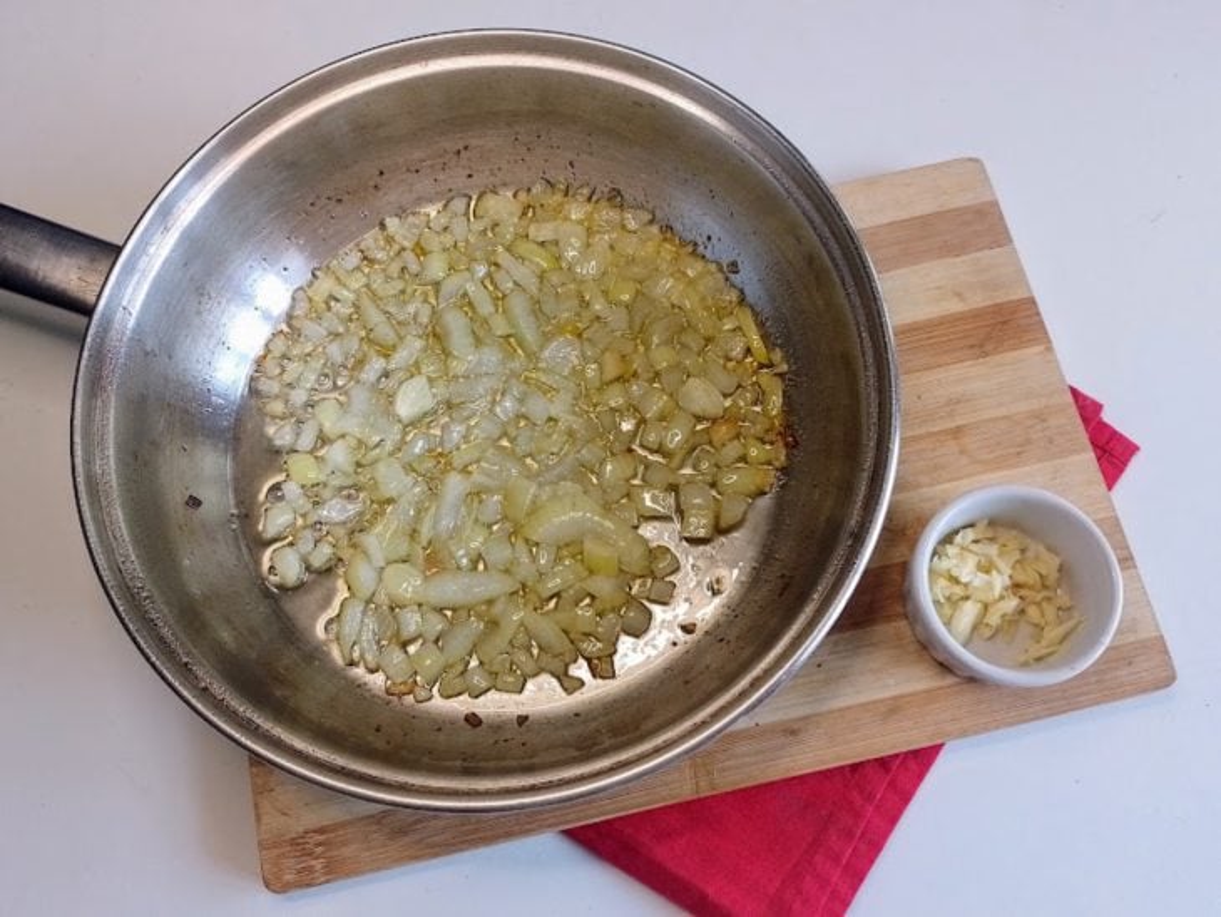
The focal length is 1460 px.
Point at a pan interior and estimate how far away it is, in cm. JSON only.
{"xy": [221, 462], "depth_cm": 55.4}
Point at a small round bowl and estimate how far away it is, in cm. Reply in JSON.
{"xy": [1074, 579], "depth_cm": 49.7}
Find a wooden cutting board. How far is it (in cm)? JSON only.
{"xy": [873, 648], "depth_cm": 50.5}
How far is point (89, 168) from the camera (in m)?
0.62
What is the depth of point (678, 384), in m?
0.55
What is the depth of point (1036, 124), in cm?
64.0
